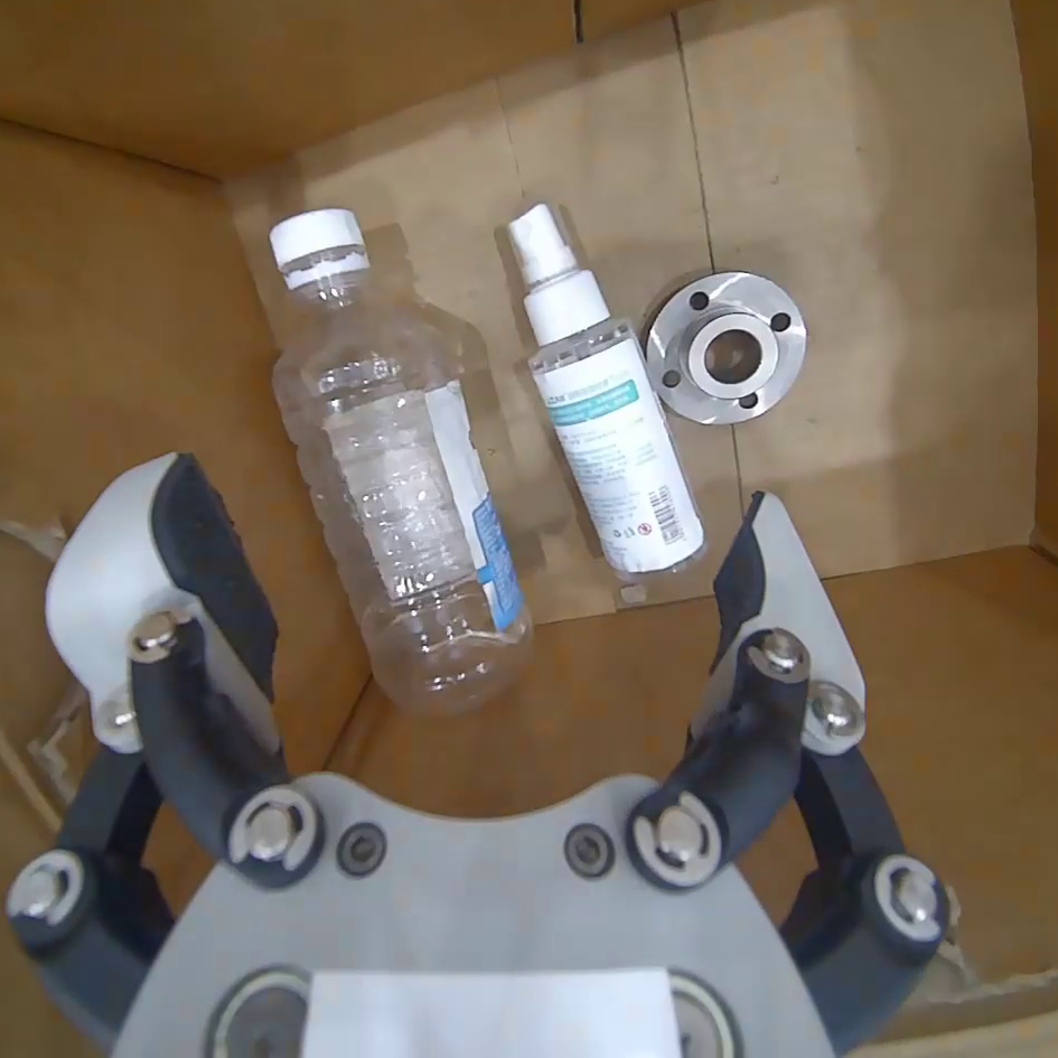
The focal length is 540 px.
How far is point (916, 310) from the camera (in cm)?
19.1
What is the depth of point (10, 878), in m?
0.100
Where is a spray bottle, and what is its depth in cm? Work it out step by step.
Location: (609, 422)
Opposite edges: (526, 211), (669, 570)
Span in pixels = sqrt((669 - 526)^2 + (570 - 211)^2) = 386 px
True span: about 13.5 cm
Distance from the camera = focal length * true span / span in pixels = 540 * 13.5 / 386 = 18.9 cm
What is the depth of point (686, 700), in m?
0.188
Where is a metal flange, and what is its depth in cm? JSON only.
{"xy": [722, 345], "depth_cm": 19.8}
